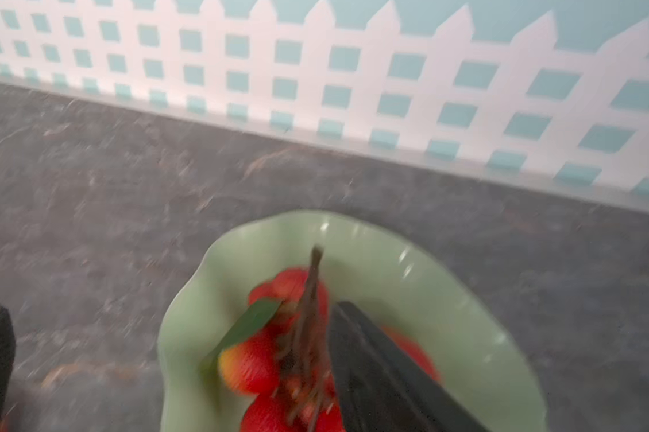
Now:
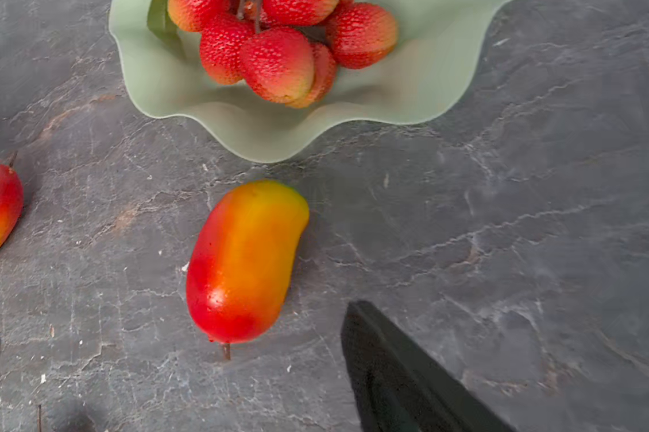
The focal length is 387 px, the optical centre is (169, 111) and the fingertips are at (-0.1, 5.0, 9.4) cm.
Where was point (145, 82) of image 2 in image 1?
[178, 428]
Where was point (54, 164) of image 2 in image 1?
[46, 431]
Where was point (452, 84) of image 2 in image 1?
out of view
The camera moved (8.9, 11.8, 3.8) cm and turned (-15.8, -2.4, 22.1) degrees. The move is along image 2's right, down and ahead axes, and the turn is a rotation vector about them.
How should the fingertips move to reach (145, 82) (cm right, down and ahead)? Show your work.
In image 1: (178, 428)
Lens distortion: small, but non-square pixels can throw off triangulation
Estimated depth ~ 23.7 cm
Right of the camera ~ -1.5 cm
Down from the camera ~ -1.6 cm
From the fingertips = (right, down, depth) - fingertips = (-1.5, -1.6, 23.7) - (-0.1, 5.0, 9.4) = (-1.4, -6.6, 14.3) cm
Would closing now pinch that exact spot? no
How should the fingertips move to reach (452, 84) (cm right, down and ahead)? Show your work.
In image 1: out of view, so can't triangulate
Estimated depth ~ 16.8 cm
Right of the camera = (x - centre x) * depth / focal length = (452 - 169) * 16.8 / 387 = 12.3 cm
Down from the camera = (y - centre y) * depth / focal length = (84 - 111) * 16.8 / 387 = -1.2 cm
From the fingertips = (right, down, depth) - fingertips = (12.3, -1.2, 16.8) - (-0.1, 5.0, 9.4) = (12.4, -6.2, 7.4) cm
Would closing now pinch that exact spot? no
